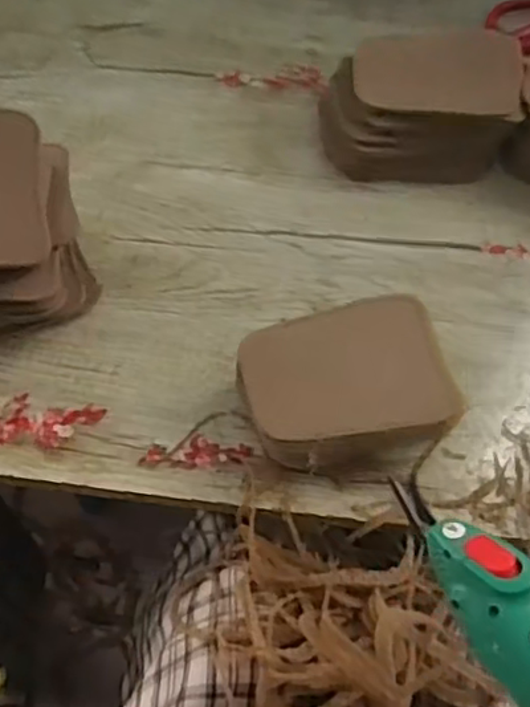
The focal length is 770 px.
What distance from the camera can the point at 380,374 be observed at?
45.3cm

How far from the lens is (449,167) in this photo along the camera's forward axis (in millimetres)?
590

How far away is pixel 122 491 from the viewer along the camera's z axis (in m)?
0.46

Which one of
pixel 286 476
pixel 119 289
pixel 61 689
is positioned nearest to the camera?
pixel 286 476

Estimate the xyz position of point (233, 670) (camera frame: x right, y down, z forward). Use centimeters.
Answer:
(-1.7, 17.3, 41.7)

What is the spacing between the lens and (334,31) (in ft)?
2.27

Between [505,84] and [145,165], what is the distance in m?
0.28

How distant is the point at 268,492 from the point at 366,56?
1.166 ft

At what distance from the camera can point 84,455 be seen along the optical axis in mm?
471

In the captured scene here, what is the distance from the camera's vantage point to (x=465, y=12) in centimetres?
70.9

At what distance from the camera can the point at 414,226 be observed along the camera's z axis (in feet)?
1.91

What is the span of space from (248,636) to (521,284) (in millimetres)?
308

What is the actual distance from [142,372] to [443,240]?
0.24 metres

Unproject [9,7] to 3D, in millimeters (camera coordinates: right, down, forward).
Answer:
(-228, -308, 704)

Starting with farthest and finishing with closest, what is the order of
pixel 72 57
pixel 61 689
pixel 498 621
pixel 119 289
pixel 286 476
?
pixel 61 689 > pixel 72 57 > pixel 119 289 > pixel 286 476 > pixel 498 621

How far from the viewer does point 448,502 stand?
1.516ft

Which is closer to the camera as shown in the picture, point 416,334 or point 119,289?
point 416,334

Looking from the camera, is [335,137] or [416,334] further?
[335,137]

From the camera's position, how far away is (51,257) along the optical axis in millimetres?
472

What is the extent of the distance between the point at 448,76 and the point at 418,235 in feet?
0.41

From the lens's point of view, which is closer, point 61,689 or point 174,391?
point 174,391

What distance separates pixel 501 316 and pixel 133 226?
27.4cm

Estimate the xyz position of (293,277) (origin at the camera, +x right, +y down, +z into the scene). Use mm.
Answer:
(20, -54, 552)
